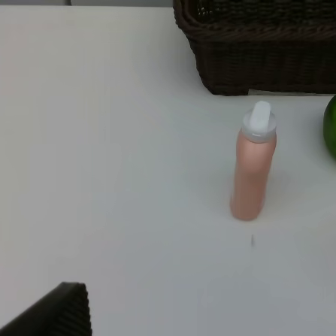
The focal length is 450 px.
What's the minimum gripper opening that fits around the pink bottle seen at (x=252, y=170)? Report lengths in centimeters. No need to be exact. 3 cm
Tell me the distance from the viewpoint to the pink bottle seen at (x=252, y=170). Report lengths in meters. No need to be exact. 0.37 m
